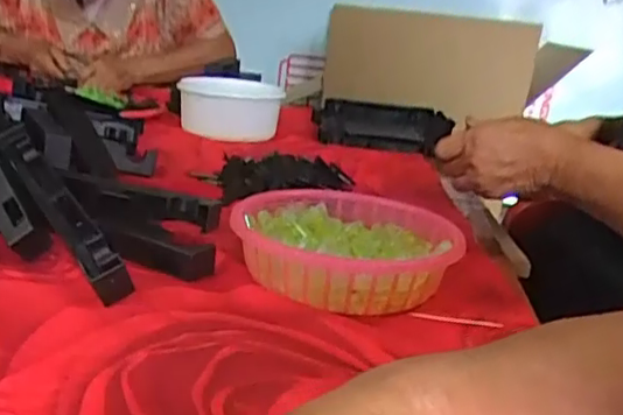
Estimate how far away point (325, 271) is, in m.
0.52
